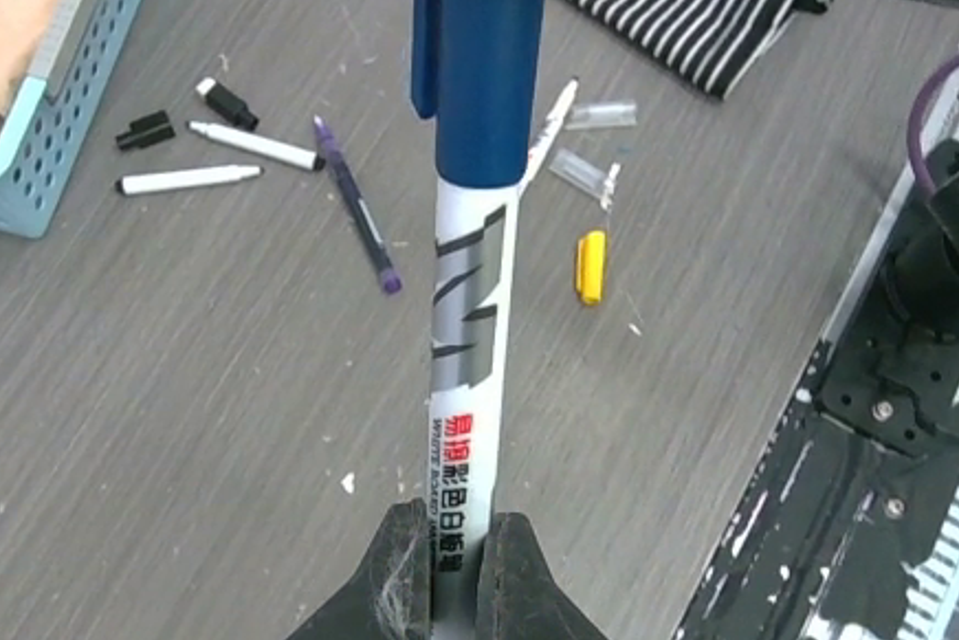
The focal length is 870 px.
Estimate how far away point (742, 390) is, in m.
0.49
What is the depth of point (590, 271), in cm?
49.4
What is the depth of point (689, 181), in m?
0.52
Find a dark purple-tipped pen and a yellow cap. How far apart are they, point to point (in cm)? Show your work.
Dark purple-tipped pen: pixel (328, 141), depth ≈ 50.9 cm
Yellow cap: pixel (592, 245), depth ≈ 49.6 cm
Gap in the image plane ≈ 16.7 cm
Depth gap = 50.9 - 49.6 = 1.3 cm
Total distance = sqrt(gap in the image plane^2 + depth gap^2) = sqrt(16.7^2 + 1.3^2) = 16.8 cm
